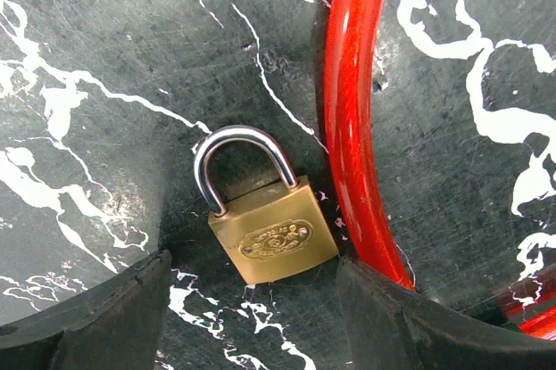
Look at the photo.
Question: Fingertips to the small brass padlock @ (272, 232): how far?
Answer: 0.022 metres

